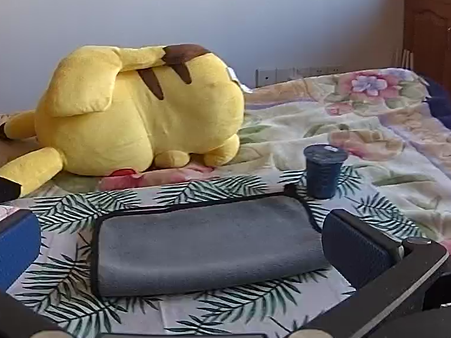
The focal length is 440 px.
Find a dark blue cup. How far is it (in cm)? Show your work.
Pixel: (323, 170)
Edge pixels: (325, 144), (325, 199)
Span in pixels = 199 - 144 = 55 px
Real span ~ 8.3 cm
Depth = focal length * real span / span in pixels = 440 * 8.3 / 55 = 66.4 cm
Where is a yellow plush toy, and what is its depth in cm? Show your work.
Pixel: (133, 111)
Edge pixels: (95, 45), (116, 174)
Span in pixels = sqrt((116 - 95)**2 + (174 - 45)**2) = 131 px
Real span ~ 22.9 cm
Depth = focal length * real span / span in pixels = 440 * 22.9 / 131 = 76.9 cm
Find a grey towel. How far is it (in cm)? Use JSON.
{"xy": [207, 246], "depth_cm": 51.5}
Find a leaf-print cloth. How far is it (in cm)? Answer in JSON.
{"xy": [228, 311], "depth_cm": 42.1}
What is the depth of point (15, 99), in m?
1.734
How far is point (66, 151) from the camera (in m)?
0.713
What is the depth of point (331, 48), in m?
1.839
